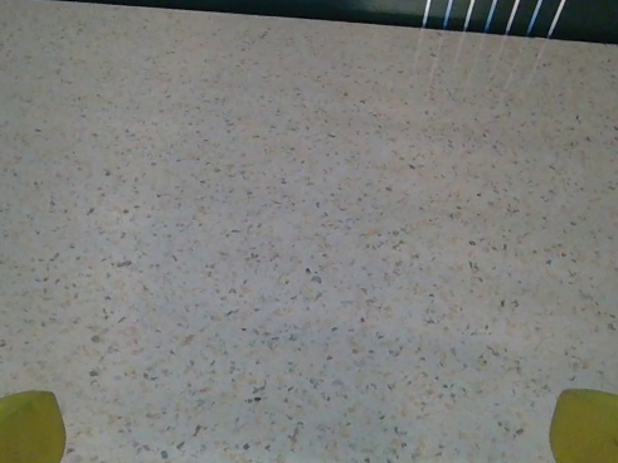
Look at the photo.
> how much behind the point at (330, 414) is the point at (585, 32)
[mm]
Close to 225 mm.
> how much behind the point at (389, 454) is the point at (529, 118)
[mm]
Close to 153 mm.
> how much behind the point at (485, 357) is the point at (151, 141)
[mm]
Close to 92 mm.
> How long would a straight line from the point at (151, 141) to the point at (389, 454) be? [mm]
The distance is about 237 mm.
> For this image, is the point at (384, 389) less than 90 mm away from the camera?
No.
